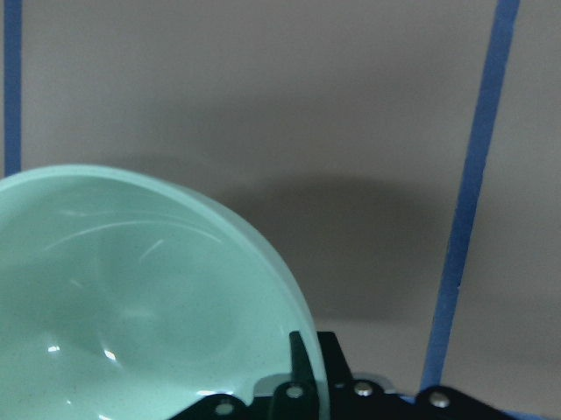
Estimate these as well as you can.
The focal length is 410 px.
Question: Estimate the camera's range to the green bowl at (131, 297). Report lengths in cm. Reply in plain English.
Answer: The estimated depth of the green bowl at (131, 297) from the camera is 18.6 centimeters.

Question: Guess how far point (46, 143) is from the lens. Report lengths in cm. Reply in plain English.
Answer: Point (46, 143) lies at roughly 23.1 centimeters from the camera.

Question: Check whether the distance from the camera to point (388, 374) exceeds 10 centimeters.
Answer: yes

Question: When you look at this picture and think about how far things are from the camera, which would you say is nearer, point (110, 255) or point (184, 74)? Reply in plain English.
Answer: The nearer to the camera, of point (110, 255) and point (184, 74), is point (110, 255).

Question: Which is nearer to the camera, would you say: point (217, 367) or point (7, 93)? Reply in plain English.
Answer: Between point (217, 367) and point (7, 93), the one that comes first in depth is point (217, 367).

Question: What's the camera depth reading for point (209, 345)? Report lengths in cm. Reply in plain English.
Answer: Measured from the camera, point (209, 345) is 18.4 centimeters away.

